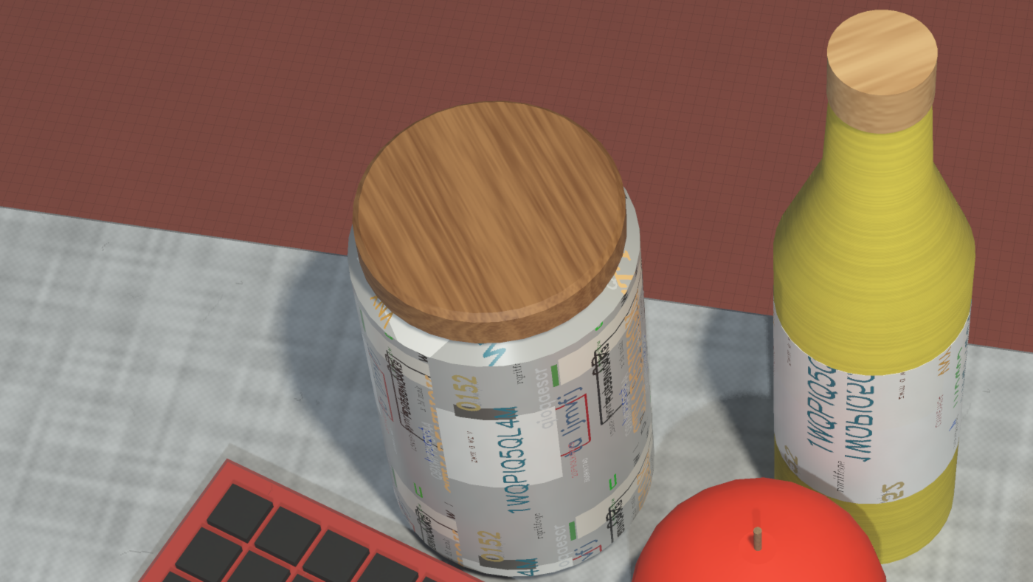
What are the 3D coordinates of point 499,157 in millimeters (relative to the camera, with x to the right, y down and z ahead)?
(-5, -40, 919)

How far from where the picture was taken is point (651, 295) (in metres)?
2.09

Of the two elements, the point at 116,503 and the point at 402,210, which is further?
the point at 116,503

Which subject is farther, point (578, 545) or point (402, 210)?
point (578, 545)

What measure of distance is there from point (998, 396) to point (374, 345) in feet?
0.77

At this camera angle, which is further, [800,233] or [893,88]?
[800,233]

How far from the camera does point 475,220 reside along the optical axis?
90.7cm

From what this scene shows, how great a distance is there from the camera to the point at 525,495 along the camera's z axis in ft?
3.16

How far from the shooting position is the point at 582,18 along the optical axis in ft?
7.32

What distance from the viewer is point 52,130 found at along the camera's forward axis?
7.241 feet

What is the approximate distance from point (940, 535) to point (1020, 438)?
47 mm

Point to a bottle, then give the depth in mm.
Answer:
[874, 297], 883 mm

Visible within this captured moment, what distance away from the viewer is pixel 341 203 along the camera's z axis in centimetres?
215.0

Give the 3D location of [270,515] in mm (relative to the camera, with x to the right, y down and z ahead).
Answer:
(-82, 75, 1015)

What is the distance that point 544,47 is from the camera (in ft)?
7.28

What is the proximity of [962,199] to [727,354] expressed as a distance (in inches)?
42.84

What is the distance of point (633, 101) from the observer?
85.96 inches

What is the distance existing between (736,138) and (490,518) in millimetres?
1208
